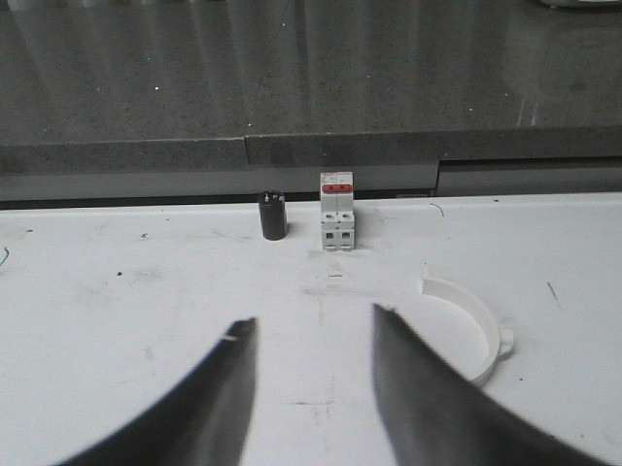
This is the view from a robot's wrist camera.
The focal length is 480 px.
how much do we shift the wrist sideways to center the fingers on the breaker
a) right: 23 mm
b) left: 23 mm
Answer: a
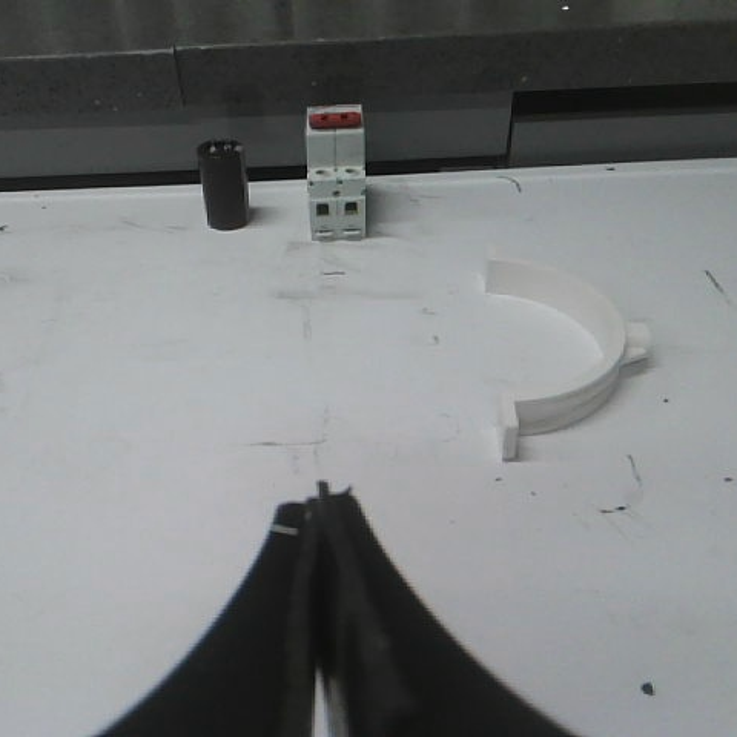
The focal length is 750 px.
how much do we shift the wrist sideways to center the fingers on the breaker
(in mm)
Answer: right: 10 mm
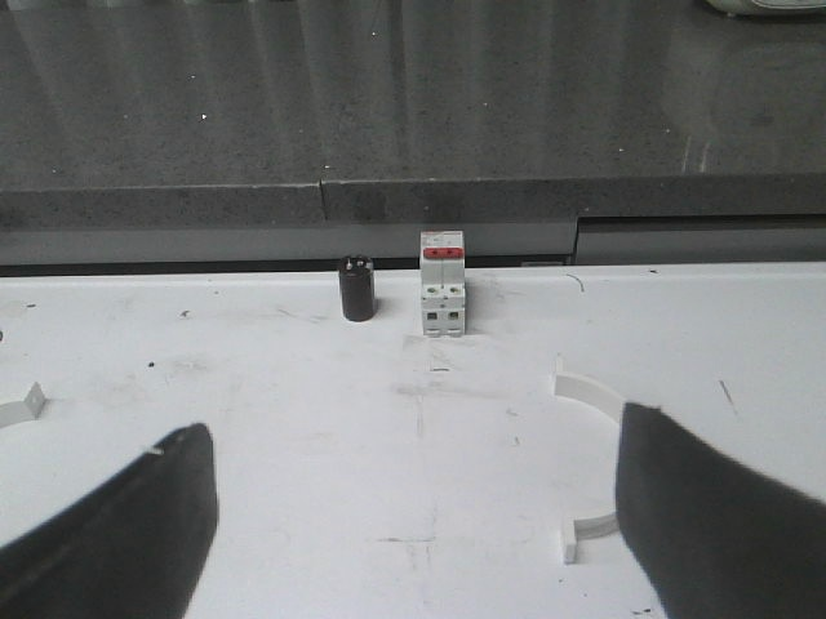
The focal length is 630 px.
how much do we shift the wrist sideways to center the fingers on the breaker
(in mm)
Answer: right: 19 mm
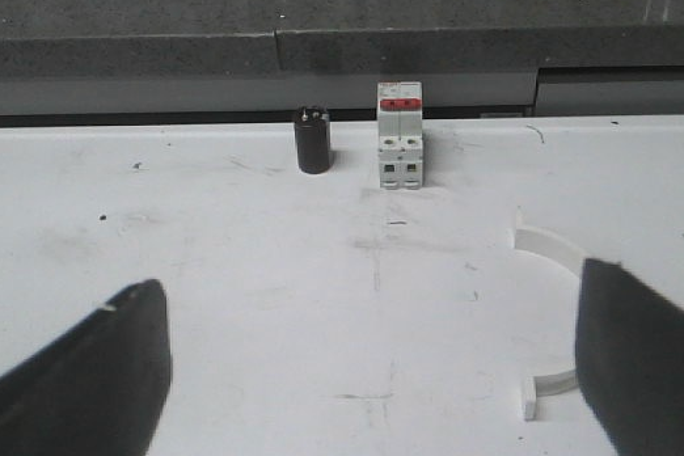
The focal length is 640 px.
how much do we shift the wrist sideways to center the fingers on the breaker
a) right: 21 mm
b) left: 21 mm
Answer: a
